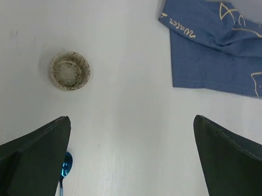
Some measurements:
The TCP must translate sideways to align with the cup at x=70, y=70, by 0.119 m left.
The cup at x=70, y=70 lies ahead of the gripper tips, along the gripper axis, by 0.220 m.
